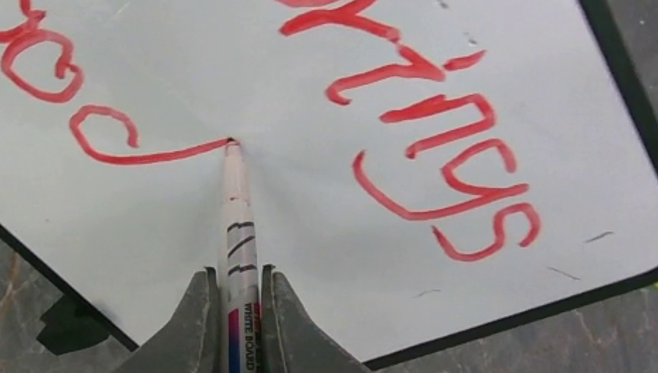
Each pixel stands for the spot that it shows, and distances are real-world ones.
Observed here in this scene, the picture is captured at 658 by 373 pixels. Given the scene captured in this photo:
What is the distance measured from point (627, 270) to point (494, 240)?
1.73 inches

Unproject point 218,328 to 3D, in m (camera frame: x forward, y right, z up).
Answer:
(0.098, -0.018, -0.023)

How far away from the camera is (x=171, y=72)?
0.583 ft

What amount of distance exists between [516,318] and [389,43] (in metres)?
0.11

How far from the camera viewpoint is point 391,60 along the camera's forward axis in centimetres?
17.2

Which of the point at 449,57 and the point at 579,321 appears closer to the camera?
the point at 449,57

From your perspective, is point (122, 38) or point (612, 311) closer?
point (122, 38)

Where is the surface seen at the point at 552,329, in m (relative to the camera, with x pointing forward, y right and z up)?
(0.431, 0.150, -0.098)

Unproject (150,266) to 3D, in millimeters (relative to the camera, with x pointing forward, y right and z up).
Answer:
(226, -68, -30)

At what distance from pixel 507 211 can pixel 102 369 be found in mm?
195

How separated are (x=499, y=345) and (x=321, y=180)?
0.855ft

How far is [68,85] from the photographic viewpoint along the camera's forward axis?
18.2cm

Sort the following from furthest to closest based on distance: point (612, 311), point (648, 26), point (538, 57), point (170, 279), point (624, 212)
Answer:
point (612, 311) > point (648, 26) > point (170, 279) > point (624, 212) > point (538, 57)

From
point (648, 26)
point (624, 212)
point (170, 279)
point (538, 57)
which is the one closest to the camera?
point (538, 57)

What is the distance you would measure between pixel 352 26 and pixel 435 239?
0.08m

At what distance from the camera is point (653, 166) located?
18.6 centimetres

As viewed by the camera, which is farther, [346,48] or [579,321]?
[579,321]

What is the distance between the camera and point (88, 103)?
0.609ft

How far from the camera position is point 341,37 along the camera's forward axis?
0.17 metres

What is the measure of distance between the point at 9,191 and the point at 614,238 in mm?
205

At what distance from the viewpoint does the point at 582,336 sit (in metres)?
0.45

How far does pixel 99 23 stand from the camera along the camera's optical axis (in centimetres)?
16.9

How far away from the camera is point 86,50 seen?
0.17 meters
